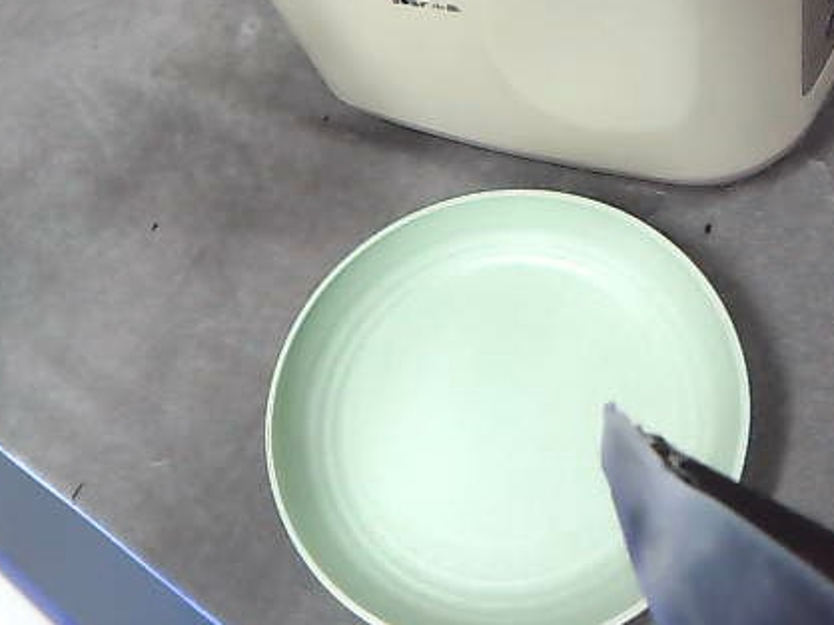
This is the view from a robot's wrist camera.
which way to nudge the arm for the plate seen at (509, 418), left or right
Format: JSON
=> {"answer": "right"}
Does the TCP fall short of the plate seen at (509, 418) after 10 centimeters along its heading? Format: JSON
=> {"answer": true}
